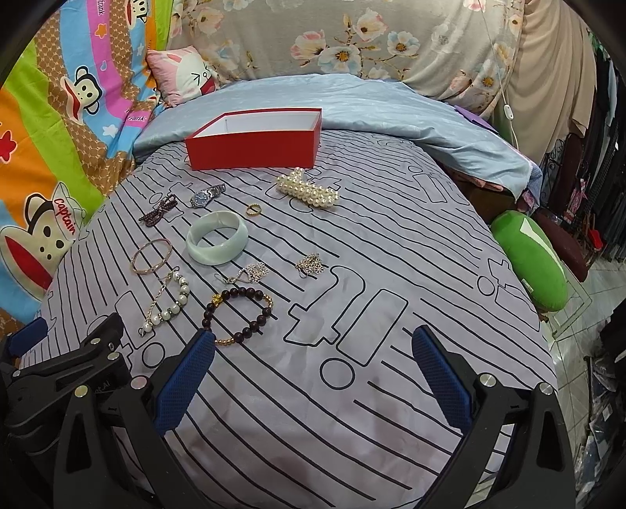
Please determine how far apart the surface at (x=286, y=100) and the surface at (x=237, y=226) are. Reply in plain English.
The real-world distance between the surface at (x=286, y=100) and the surface at (x=237, y=226) is approximately 62.0 cm.
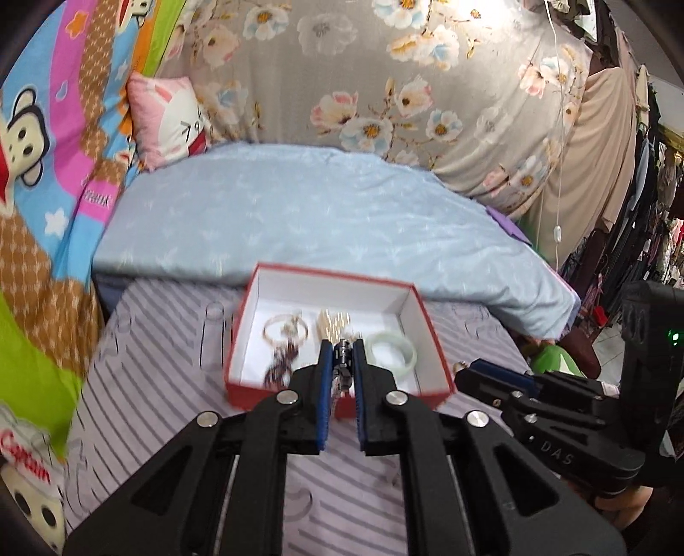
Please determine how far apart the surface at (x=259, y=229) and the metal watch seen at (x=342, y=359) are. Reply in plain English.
The real-world distance between the surface at (x=259, y=229) and the metal watch seen at (x=342, y=359) is approximately 41.1 cm.
